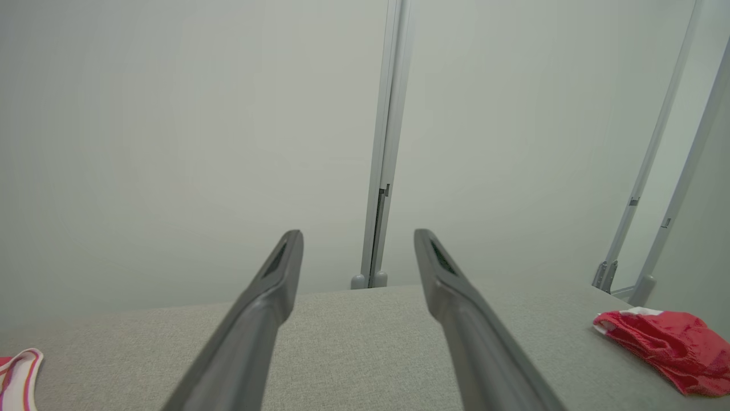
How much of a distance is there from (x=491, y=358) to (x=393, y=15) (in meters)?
0.71

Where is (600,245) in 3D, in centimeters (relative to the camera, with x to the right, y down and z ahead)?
(89.5, 17.3, 104.7)

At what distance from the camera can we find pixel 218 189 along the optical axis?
60.2 cm

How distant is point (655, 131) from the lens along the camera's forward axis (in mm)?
949

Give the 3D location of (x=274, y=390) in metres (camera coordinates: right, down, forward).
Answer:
(-0.091, 0.190, 0.279)

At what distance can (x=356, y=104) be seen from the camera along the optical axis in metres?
0.65

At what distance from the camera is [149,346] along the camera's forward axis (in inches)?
12.76

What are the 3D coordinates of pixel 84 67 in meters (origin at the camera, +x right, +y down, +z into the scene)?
(-0.493, -0.234, 0.467)

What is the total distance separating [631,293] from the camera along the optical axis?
3.367ft

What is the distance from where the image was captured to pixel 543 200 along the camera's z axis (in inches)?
35.44

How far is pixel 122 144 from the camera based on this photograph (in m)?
0.52

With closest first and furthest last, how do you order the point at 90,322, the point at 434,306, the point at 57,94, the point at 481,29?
the point at 434,306
the point at 90,322
the point at 57,94
the point at 481,29

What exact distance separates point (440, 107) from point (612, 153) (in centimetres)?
68.2

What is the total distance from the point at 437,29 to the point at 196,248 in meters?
0.75

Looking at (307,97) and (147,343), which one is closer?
(147,343)

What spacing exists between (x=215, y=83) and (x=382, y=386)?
581 mm

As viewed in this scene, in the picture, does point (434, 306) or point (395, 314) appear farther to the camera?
point (395, 314)

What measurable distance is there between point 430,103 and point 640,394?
635 millimetres

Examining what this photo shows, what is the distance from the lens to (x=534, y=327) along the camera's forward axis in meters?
0.41

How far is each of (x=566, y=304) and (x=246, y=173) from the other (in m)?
0.67

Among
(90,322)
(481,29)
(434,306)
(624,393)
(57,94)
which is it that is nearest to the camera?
(434,306)

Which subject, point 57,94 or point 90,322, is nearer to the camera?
point 90,322

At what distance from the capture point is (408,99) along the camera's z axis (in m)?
0.69
